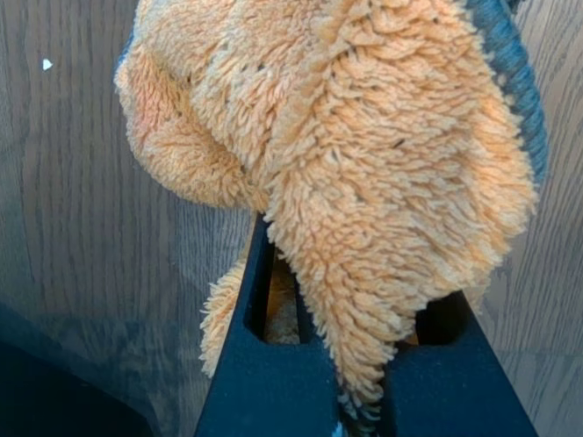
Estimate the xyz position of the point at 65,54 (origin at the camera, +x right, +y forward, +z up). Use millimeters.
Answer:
(-161, 392, 116)

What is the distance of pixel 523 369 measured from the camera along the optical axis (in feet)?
1.650

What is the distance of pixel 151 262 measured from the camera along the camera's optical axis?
1.557ft

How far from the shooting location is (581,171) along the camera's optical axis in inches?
16.54

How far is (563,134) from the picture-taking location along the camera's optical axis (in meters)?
0.410

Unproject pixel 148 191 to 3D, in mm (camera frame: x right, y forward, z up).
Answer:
(-113, 443, 21)

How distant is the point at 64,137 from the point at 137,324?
18.0 centimetres

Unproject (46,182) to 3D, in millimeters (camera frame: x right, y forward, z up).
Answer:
(-194, 440, 28)

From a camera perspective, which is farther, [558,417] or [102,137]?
[558,417]

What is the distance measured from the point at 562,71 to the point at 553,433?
34.4cm

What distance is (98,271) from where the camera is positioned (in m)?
0.479

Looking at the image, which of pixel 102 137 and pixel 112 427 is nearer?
pixel 102 137

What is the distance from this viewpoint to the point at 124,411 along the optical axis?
54.1cm

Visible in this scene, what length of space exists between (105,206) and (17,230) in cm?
8.0

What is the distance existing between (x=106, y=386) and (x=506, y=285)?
37.4 cm

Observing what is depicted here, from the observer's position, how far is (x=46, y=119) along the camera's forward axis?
415 millimetres

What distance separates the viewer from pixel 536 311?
47.5cm

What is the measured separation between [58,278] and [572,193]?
42.5cm

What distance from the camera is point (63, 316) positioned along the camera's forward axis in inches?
19.78

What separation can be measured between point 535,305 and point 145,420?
376mm
